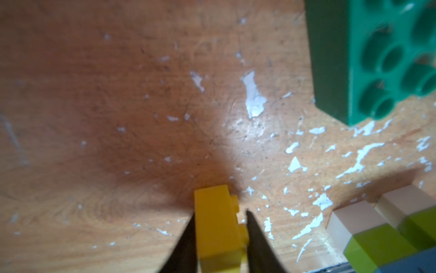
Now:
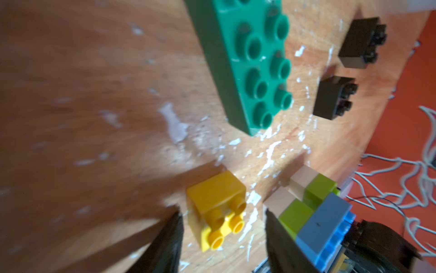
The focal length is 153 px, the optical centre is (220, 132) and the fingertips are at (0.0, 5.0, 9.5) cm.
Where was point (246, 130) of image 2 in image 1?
[342, 118]
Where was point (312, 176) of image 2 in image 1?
[424, 204]
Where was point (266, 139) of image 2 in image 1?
[361, 136]
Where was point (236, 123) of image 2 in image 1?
[325, 107]
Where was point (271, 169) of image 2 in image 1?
[357, 176]
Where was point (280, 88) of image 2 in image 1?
[419, 62]
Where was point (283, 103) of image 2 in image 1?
[421, 86]
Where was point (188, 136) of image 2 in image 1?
[264, 112]
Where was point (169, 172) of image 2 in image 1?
[237, 146]
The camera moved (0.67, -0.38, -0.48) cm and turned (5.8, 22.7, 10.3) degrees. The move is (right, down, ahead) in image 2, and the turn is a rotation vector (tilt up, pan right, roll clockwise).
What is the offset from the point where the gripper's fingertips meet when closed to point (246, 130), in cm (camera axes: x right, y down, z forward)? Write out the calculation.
Same point in image 1: (342, 118)
Lens distortion: small
With the camera's turn undone = (342, 118) rotated by (-5.8, -22.7, -10.3) degrees = (261, 122)
Shift in x = 261 - 246 = 15 px
Pixels from centre = 261 - 220 = 41 px
Depth = (focal length * move right - pixels from centre * move ahead) / shift = (153 * 0.67 - 41 * (-0.48)) / 15 = (102.51 - (-19.68)) / 15 = 122.19 / 15 = 8.1 cm
Right of the camera = (x - centre x) * depth / focal length = (246 - 220) * 8.1 / 153 = 1.4 cm
Down from the camera = (y - centre y) * depth / focal length = (130 - 132) * 8.1 / 153 = -0.1 cm
Offset = (right, down, depth) - fingertips = (1.4, -0.1, 8.1) - (0.0, 5.0, 9.5) = (1.4, -5.1, -1.4) cm
Between the fingers? no
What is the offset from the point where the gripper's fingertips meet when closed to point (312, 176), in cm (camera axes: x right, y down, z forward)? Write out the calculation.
Same point in image 1: (424, 204)
Lens distortion: small
With the camera's turn undone = (424, 204) rotated by (-5.8, -22.7, -10.3) degrees = (320, 174)
Shift in x = 320 - 312 = 8 px, too small to triangulate
Depth ≈ 18.2 cm
Right of the camera ≈ 10.9 cm
Down from the camera ≈ 4.9 cm
Offset = (right, down, depth) - fingertips = (10.9, 4.9, 18.2) - (0.0, 5.0, 9.5) = (10.9, -0.1, 8.7) cm
Between the fingers? no
